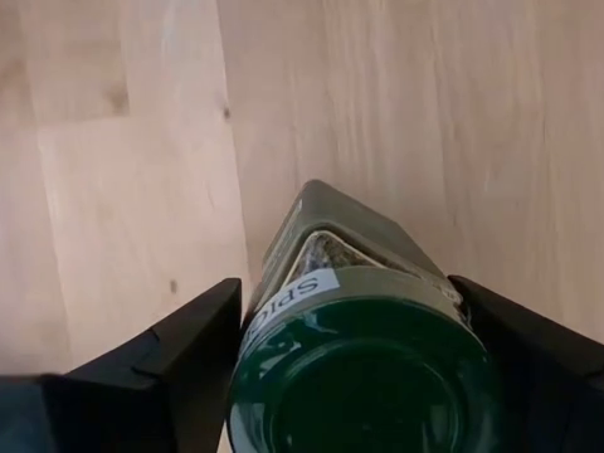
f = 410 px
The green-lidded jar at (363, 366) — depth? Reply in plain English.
Around 2.5 in.
